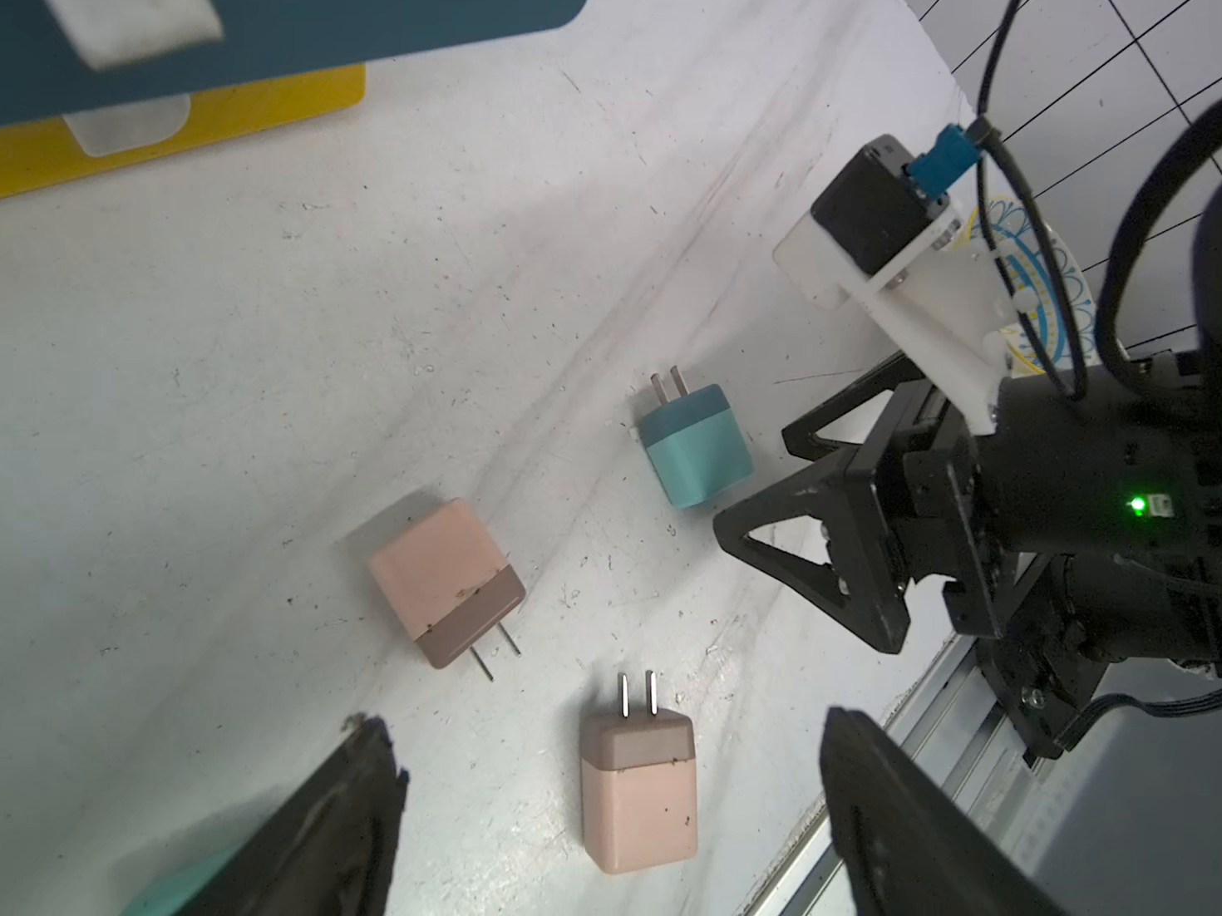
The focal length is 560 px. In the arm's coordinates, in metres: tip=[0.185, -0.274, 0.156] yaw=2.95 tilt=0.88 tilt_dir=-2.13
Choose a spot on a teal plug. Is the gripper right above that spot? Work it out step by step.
Teal plug: at (691, 435)
Going straight down, the gripper lands at: (450, 675)
Error right in the picture ≈ 0.096 m
Error up in the picture ≈ 0.094 m
Picture right, in the arm's axes = (cos(yaw), sin(yaw)) = (cos(2.95), sin(2.95)) = (-0.982, 0.190)
Picture up, in the arm's axes = (-sin(yaw), cos(yaw)) = (-0.190, -0.982)
Move = error right · picture right + error up · picture up = 0.096 · (-0.982, 0.190) + 0.094 · (-0.190, -0.982) = (-0.112, -0.074) m
New position = tip + move = (0.185, -0.274) + (-0.112, -0.074) = (0.073, -0.348) m
Length of the move = √((-0.112)² + (-0.074)²) = 0.134 m
Lined up (within 0.02 m)? 0.134 ≥ 0.02, so no
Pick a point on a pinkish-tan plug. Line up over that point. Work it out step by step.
Pinkish-tan plug: at (641, 793)
Going straight down, the gripper lands at: (450, 675)
Error right in the picture ≈ 0.068 m
Error up in the picture ≈ -0.038 m
Picture right, in the arm's axes = (cos(yaw), sin(yaw)) = (cos(2.95), sin(2.95)) = (-0.982, 0.190)
Picture up, in the arm's axes = (-sin(yaw), cos(yaw)) = (-0.190, -0.982)
Move = error right · picture right + error up · picture up = 0.068 · (-0.982, 0.190) + (-0.038) · (-0.190, -0.982) = (-0.060, 0.050) m
New position = tip + move = (0.185, -0.274) + (-0.060, 0.050) = (0.125, -0.224) m
Length of the move = √((-0.060)² + 0.050²) = 0.078 m
Lined up before moving (within 0.02 m)? 0.078 ≥ 0.02, so no
